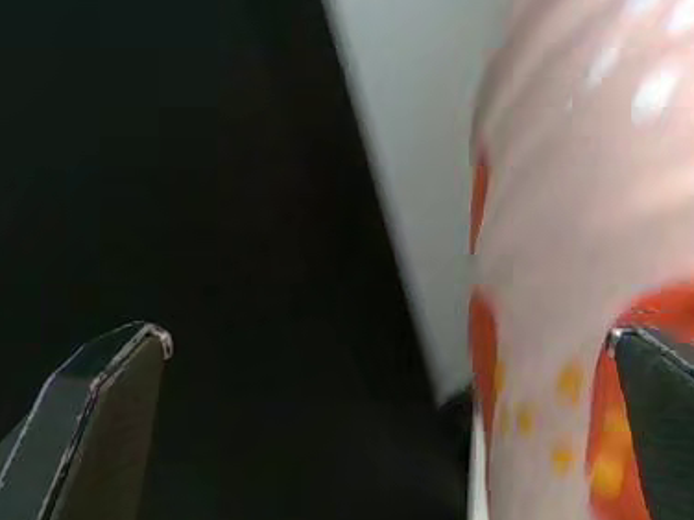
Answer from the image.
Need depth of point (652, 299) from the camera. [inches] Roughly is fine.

6in

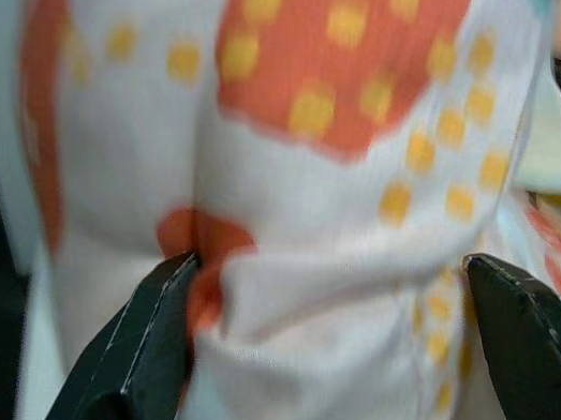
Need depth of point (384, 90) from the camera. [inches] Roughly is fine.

3in

